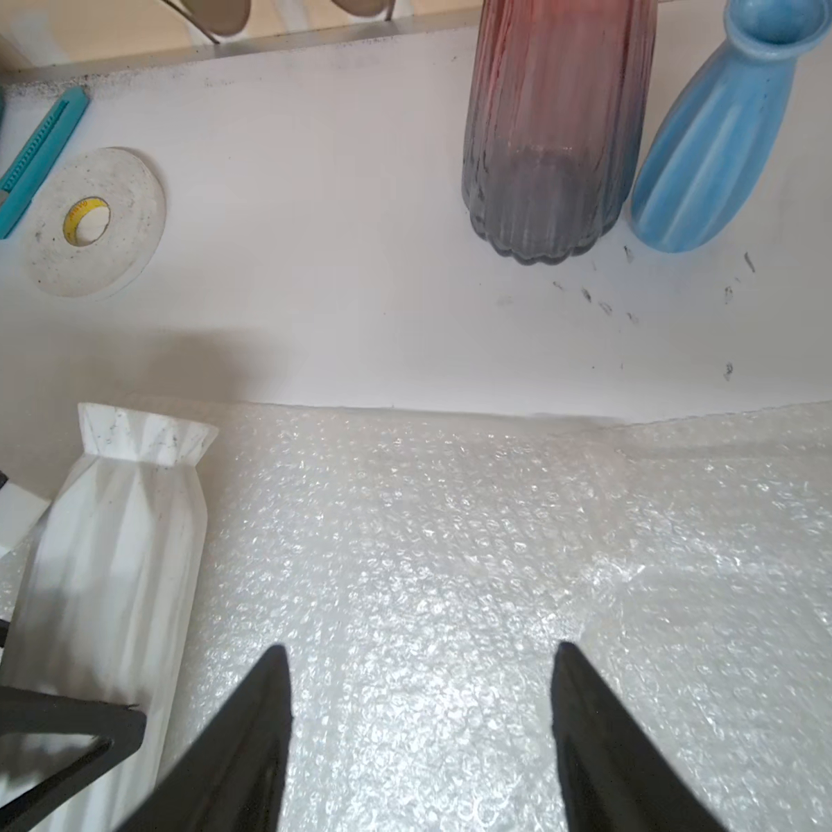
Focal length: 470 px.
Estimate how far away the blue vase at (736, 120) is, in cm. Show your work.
Actual size ≈ 4.9 cm
Edges: (679, 94), (775, 139)
Size in the image = √((775 − 679)² + (139 − 94)²) = 106 px
Distance from the camera = focal length × actual size / size in the image = 470 × 4.9 / 106 = 21.7 cm
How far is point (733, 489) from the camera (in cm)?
26.2
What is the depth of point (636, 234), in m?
0.305
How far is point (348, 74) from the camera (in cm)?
37.7
